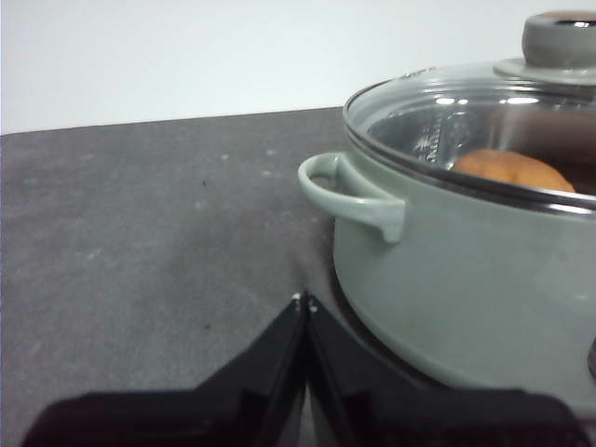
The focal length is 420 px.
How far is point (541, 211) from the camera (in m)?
0.172
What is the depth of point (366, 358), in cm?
9.1
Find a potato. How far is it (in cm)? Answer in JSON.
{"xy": [514, 172], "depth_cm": 28.0}
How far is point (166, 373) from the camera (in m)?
0.270
